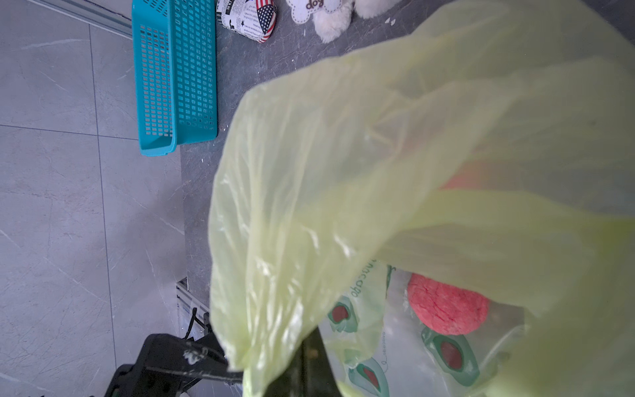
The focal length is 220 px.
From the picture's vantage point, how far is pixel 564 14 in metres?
0.151

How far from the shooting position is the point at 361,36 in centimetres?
27.4

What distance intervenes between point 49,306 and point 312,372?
81.6 cm

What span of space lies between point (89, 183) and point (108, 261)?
0.676ft

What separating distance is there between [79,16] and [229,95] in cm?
46.7

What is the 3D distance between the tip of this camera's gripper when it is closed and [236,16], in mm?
451

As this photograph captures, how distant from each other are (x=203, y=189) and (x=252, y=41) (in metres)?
0.345

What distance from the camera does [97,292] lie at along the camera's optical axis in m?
0.608

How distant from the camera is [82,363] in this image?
1.948ft

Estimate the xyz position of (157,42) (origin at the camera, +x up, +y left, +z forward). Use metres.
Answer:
(0.384, 0.389, 0.584)

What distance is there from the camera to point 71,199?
564 mm

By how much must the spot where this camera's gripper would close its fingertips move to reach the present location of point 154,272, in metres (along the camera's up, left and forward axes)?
(-0.169, 0.483, 0.614)

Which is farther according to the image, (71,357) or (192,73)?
(71,357)

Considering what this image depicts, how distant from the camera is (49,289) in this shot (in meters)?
0.542

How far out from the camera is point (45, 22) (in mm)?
523

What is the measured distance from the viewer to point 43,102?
0.525 m

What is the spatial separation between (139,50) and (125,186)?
0.344 m

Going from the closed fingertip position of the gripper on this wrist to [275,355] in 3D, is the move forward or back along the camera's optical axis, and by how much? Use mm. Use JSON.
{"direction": "back", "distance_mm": 27}

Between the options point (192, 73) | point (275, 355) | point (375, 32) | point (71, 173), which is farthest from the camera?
point (71, 173)

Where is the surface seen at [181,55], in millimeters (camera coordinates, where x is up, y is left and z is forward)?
(255, 237, 424)

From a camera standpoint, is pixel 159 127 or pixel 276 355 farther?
pixel 159 127

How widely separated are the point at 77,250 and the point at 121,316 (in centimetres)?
21.8

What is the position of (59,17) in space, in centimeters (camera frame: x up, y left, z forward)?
(41.2, 59.7, 53.8)

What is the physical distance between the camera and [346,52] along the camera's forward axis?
0.943ft

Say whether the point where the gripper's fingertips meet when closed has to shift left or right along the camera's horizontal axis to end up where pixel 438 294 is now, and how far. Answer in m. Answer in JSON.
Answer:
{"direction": "right", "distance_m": 0.108}

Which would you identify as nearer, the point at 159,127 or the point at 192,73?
the point at 192,73

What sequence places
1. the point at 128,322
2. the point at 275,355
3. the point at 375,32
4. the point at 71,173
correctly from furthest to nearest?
the point at 128,322 > the point at 71,173 > the point at 375,32 > the point at 275,355
